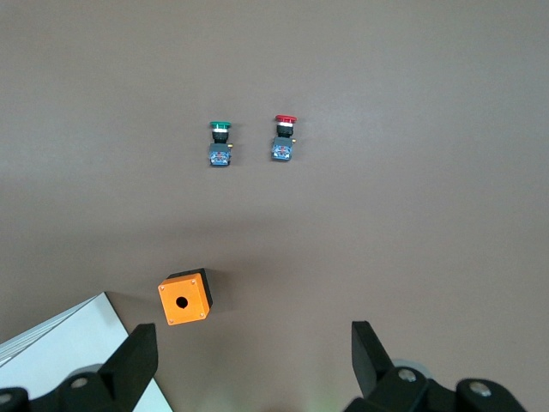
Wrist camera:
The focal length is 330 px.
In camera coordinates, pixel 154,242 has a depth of 64.8 cm.
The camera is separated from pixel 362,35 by 58.5 cm.
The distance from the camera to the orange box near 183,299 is 60.8 cm.
